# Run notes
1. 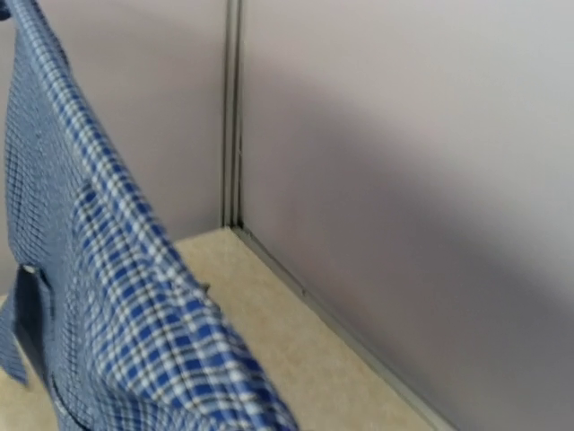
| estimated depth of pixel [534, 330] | 493 mm |
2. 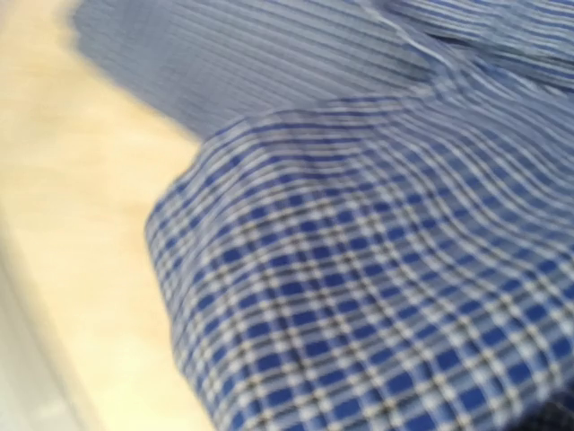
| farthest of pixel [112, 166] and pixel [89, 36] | pixel [89, 36] |
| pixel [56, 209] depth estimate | 347 mm |
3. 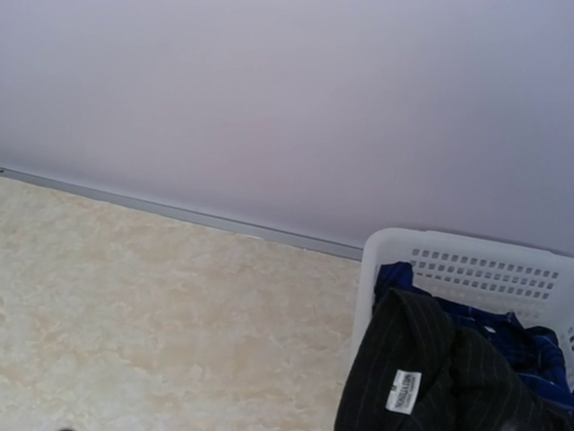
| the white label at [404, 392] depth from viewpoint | 320 mm |
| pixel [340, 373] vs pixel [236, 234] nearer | pixel [340, 373] |
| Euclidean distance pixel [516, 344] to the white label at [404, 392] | 168 mm |
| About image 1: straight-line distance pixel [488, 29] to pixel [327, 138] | 331 mm |
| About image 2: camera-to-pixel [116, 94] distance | 345 mm |
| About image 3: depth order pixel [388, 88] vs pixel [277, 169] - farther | pixel [277, 169] |
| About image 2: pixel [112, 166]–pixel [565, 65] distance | 293 mm |
